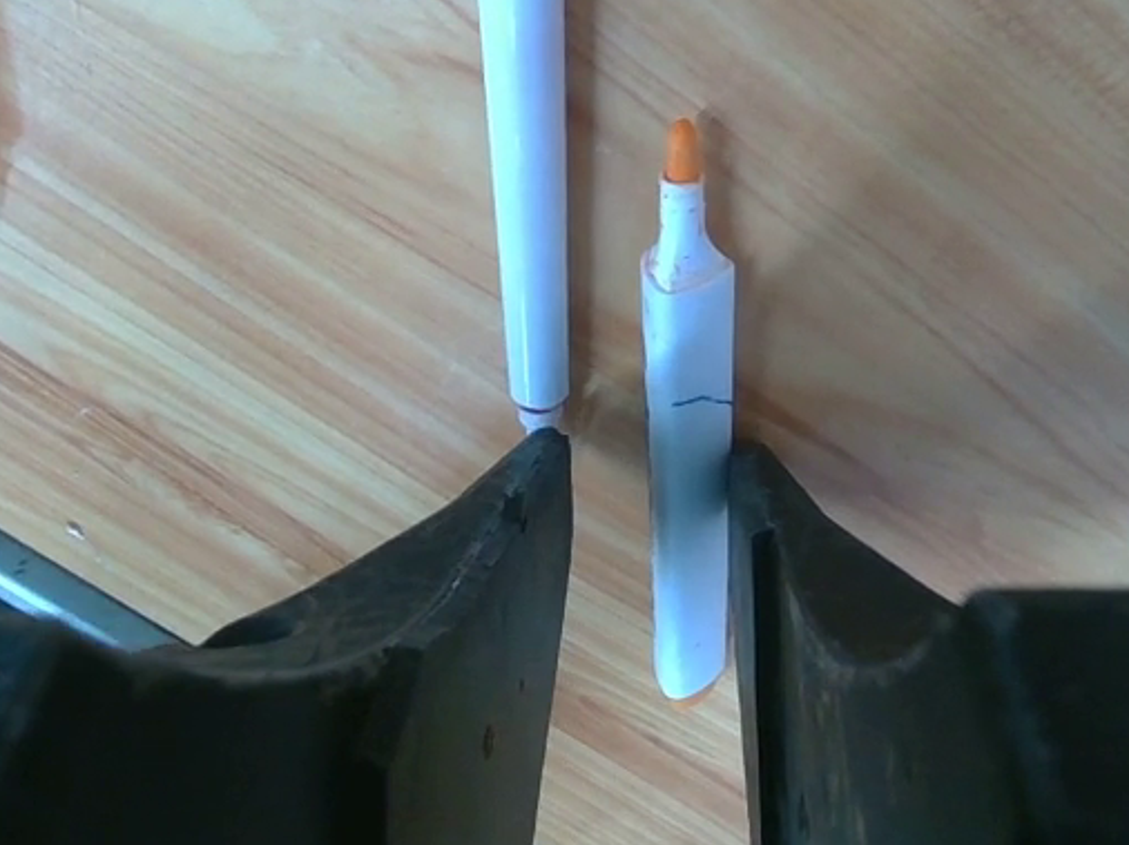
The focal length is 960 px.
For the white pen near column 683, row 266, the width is 0.5 in.
